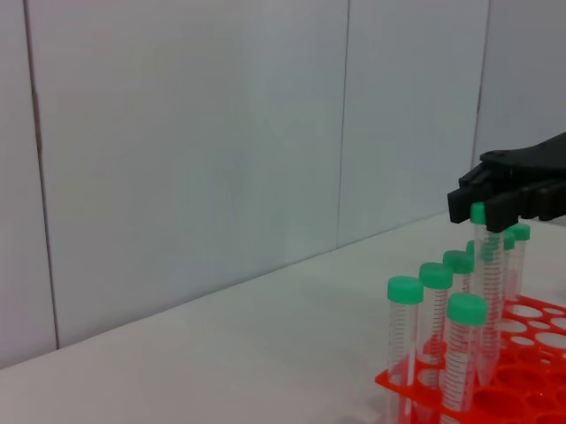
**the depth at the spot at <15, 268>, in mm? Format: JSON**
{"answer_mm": 453}

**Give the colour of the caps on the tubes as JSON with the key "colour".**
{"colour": "green"}

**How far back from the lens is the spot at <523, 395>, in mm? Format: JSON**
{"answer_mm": 327}

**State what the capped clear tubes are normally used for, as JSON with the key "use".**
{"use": "holding and storing liquid or small samples in a laboratory"}

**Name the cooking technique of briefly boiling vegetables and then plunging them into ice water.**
Blanching

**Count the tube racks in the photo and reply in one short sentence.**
There is one tube rack.

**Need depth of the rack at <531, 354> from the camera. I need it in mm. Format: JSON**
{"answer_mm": 377}

